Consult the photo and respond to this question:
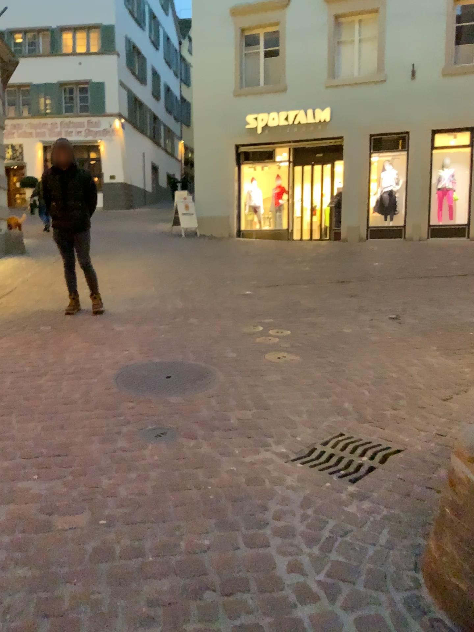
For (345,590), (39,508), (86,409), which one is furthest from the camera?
(86,409)

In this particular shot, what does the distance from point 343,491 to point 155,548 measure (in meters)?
0.82

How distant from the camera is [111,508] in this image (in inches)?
79.2

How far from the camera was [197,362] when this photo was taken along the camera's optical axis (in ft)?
12.6

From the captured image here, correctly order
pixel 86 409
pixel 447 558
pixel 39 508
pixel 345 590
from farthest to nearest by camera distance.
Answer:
pixel 86 409 → pixel 39 508 → pixel 345 590 → pixel 447 558

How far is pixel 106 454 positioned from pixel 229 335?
7.14 feet

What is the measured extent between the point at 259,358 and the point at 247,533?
214cm

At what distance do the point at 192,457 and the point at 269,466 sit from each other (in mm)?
362

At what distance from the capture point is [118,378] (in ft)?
11.5

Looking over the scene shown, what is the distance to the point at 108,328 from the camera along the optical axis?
4.72 meters

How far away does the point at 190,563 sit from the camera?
1.71 metres

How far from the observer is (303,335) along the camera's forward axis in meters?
4.55

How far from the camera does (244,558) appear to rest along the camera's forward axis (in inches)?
68.4

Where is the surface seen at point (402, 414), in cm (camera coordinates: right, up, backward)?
(94, -60, -297)

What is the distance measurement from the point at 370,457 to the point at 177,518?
1.02m

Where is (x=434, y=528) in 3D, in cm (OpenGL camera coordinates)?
(59, -66, -157)

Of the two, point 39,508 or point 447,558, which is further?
point 39,508

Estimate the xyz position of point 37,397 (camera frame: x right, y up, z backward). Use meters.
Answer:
(-1.18, -0.53, -3.13)

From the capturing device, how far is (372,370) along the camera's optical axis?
146 inches

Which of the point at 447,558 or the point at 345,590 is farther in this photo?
the point at 345,590

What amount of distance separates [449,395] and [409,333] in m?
1.53

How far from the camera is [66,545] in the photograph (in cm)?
178
